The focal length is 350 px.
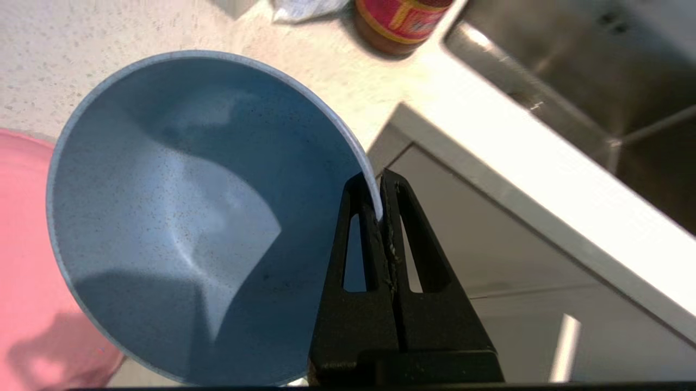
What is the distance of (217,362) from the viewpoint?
0.480ft

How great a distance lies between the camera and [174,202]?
0.553ft

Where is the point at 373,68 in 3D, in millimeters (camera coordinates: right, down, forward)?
(25, -133, 356)

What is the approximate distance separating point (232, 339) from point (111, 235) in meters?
0.068

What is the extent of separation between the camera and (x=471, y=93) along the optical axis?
1.239ft

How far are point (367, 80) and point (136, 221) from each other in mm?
257

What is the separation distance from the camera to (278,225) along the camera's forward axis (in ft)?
0.578

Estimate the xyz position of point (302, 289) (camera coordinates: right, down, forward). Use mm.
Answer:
(-22, 42, 168)

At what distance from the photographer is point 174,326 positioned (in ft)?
0.494

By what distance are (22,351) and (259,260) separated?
0.171 metres

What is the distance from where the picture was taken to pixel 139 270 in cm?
15.4

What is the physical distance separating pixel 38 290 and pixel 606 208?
19.94 inches

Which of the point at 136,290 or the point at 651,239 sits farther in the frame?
the point at 651,239

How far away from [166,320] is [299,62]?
0.257 m

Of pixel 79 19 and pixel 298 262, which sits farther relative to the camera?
pixel 79 19

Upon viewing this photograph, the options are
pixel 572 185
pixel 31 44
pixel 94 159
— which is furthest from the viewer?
pixel 572 185

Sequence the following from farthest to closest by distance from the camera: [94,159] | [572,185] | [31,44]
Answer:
[572,185]
[31,44]
[94,159]

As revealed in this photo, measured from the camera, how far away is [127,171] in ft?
0.498

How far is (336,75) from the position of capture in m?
0.341

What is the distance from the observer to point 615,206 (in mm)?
387

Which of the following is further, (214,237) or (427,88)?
(427,88)

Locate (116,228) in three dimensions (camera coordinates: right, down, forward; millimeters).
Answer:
(-100, 12, 151)

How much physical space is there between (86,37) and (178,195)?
0.220m
